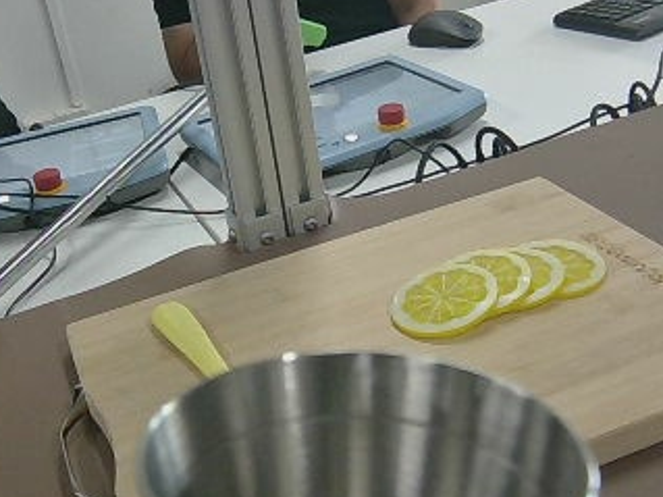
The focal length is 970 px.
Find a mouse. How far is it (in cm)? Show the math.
Position in the image: (445, 28)
Endpoints: (410, 29), (481, 29)
Apparent span = 481 - 410 = 71 px
Actual span ~ 9.5 cm
Distance = focal length * actual span / apparent span = 970 * 9.5 / 71 = 129.8 cm
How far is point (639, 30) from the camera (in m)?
1.216
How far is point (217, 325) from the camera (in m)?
0.545
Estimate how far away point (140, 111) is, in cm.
117.8
